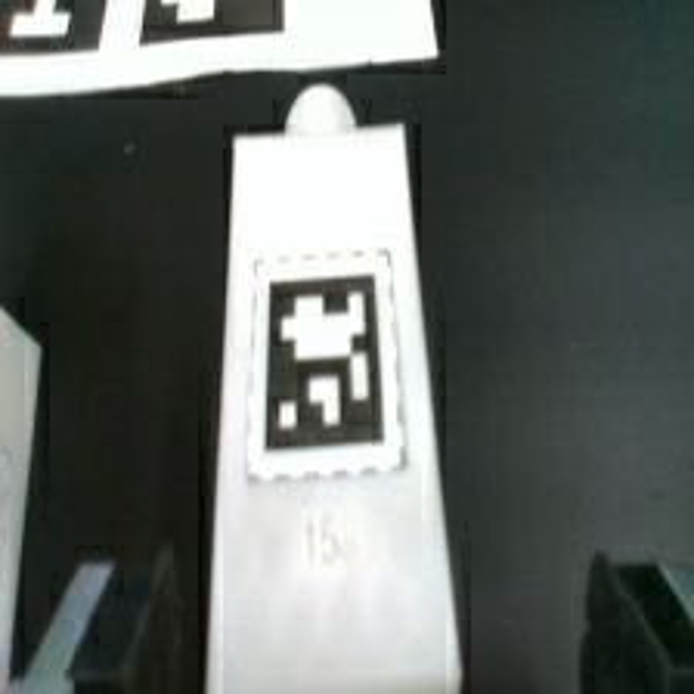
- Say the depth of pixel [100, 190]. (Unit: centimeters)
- The camera is 14.1 cm from pixel [100, 190].
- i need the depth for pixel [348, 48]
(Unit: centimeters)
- Looks like 16.0 cm.
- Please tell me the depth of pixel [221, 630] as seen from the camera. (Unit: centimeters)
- 7.0 cm, roughly.
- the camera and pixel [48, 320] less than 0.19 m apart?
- yes
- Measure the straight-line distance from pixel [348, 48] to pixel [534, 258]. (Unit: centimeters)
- It's about 7.1 cm.
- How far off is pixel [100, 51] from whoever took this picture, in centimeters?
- About 15.9 cm.
